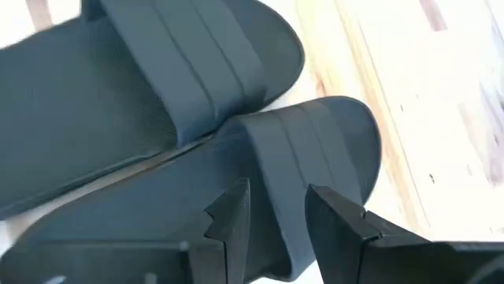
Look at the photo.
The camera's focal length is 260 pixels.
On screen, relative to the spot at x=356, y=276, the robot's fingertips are higher.
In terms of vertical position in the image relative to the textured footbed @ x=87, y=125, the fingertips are further down.
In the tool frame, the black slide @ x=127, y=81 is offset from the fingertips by 84 mm left, 37 mm up and 57 mm forward.
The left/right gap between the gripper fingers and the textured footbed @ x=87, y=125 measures 102 mm left.
